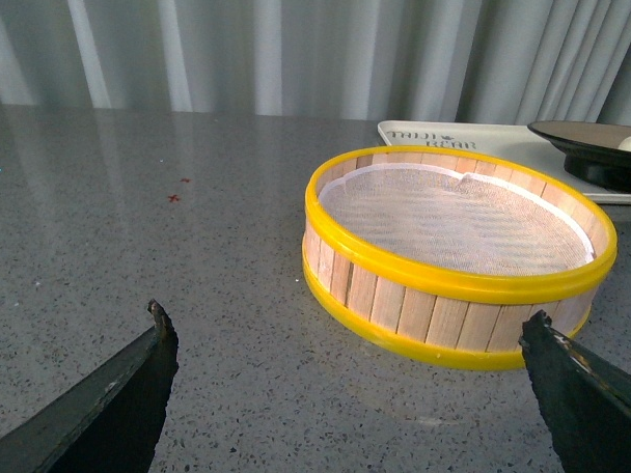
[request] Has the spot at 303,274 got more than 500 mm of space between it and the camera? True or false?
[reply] false
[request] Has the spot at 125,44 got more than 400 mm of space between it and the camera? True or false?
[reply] true
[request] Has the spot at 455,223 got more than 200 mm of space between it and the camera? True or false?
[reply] true
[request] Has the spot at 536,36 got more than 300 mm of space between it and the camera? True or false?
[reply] true
